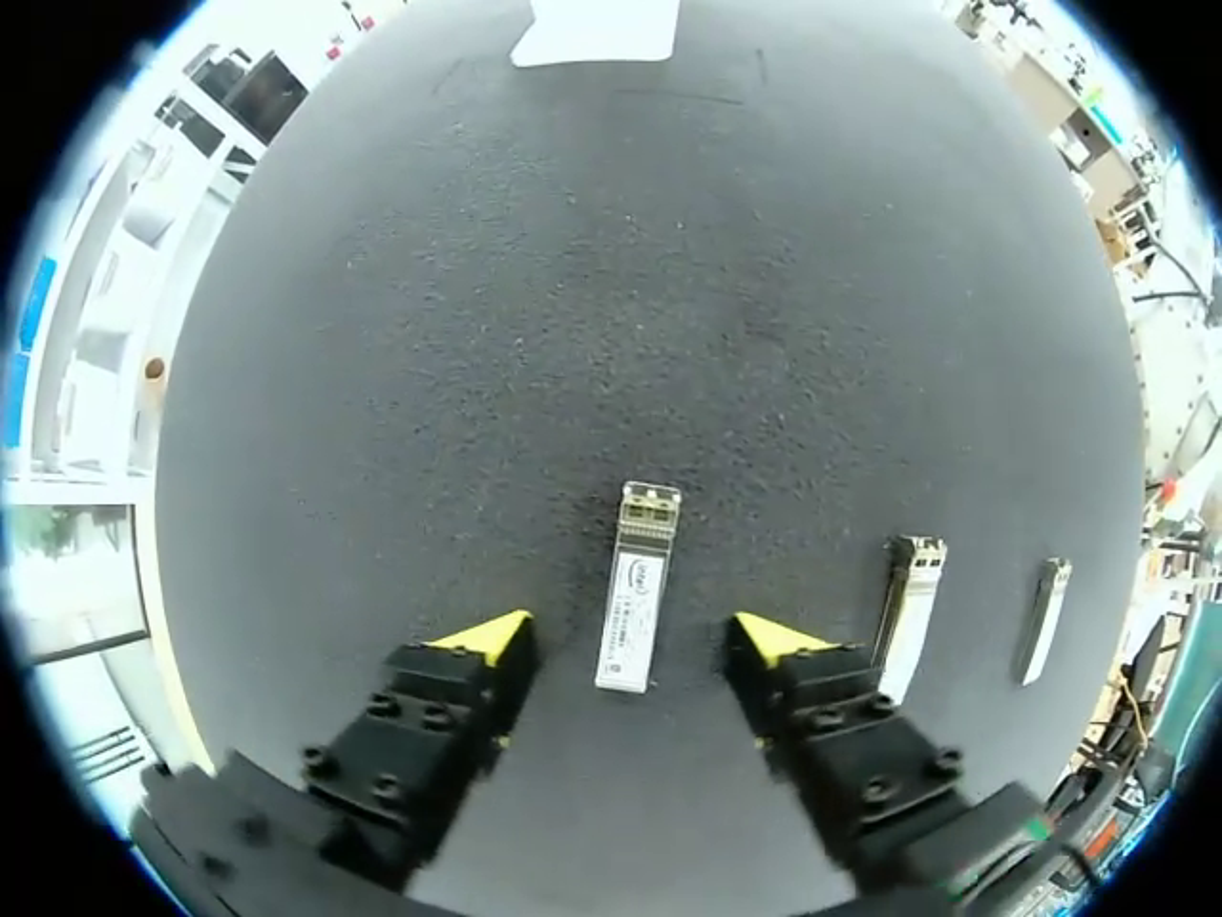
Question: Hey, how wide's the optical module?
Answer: 1.3 centimeters.

